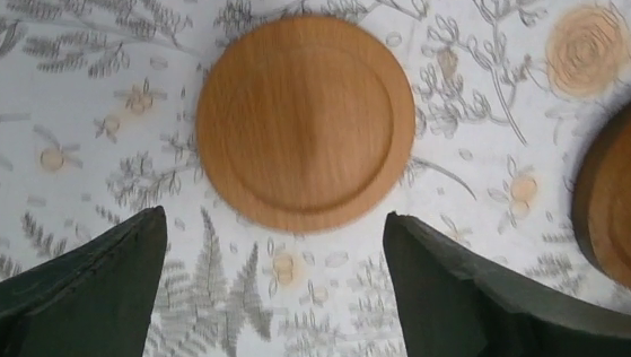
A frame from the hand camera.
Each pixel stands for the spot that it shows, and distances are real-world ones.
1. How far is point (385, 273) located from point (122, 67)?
0.147 metres
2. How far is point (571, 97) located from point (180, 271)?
0.191 metres
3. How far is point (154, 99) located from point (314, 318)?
0.123 metres
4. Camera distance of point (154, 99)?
0.186 metres
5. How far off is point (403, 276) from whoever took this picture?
0.133 metres
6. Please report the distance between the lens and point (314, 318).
0.231 metres
